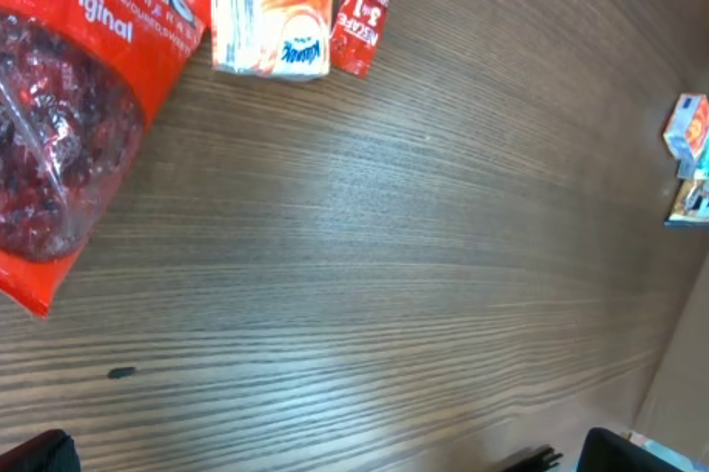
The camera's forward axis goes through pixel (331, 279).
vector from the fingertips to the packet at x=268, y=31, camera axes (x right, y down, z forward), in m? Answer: (-0.023, -0.132, 0.103)
